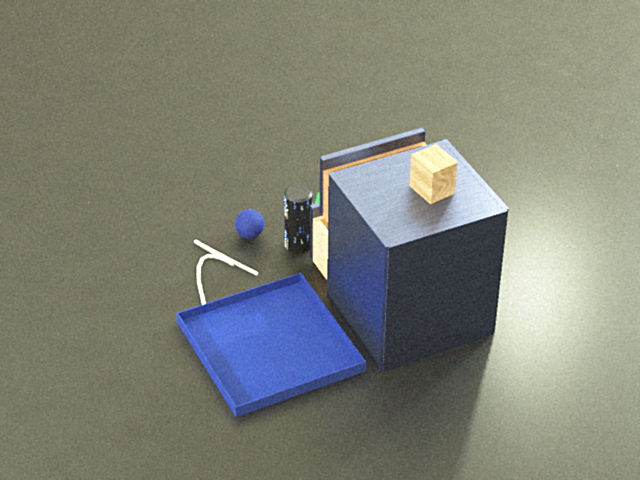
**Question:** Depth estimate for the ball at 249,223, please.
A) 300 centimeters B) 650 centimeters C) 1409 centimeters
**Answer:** A) 300 centimeters

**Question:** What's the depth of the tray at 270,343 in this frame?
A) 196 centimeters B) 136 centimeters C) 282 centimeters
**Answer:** C) 282 centimeters

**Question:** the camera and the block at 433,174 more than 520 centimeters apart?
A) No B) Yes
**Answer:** A) No

